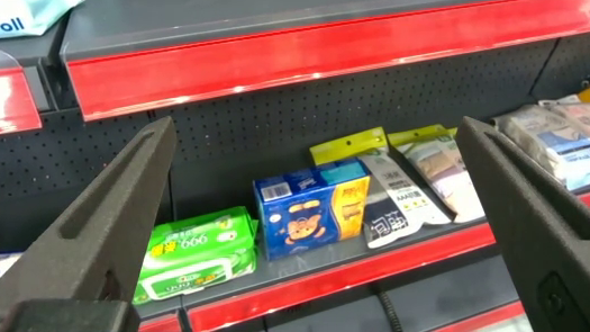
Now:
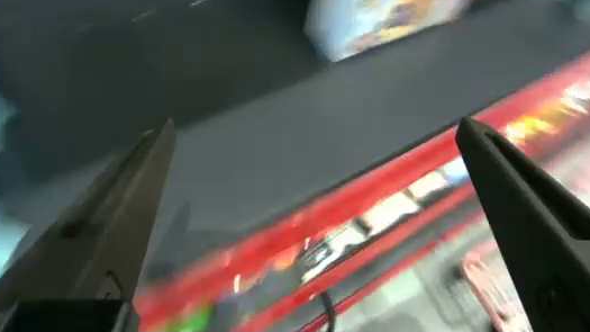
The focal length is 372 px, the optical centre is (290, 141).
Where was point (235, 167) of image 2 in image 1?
out of view
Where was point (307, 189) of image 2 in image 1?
[366, 0]
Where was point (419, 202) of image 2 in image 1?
hidden
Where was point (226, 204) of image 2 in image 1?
[274, 2]
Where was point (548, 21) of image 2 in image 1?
out of view
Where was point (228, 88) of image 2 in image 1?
out of view
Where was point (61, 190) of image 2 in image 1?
out of view
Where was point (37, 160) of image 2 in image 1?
out of view
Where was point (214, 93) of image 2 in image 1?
out of view
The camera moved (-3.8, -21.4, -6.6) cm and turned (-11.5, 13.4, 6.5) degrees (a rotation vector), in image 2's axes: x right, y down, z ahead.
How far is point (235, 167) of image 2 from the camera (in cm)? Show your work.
Same point in image 1: out of view, so can't triangulate
Depth by eye ~ 34.6 cm
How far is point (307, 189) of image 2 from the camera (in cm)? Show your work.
Same point in image 1: (366, 0)
Lens distortion: small
Corrected for the turn = (366, 0) rotated by (11.5, -13.4, -6.5) degrees = (259, -94)
Parallax in y = -94 - 189 = -283 px
Pixels from centre = -94 - 141 = -235 px
Depth = (focal length * move down - pixels from centre * move ahead) / parallax = (372 * (-21.4) - (-235) * (-6.6)) / (-283) = (-7960.8 - 1551) / (-283) = -9511.8 / (-283) = 33.6 cm
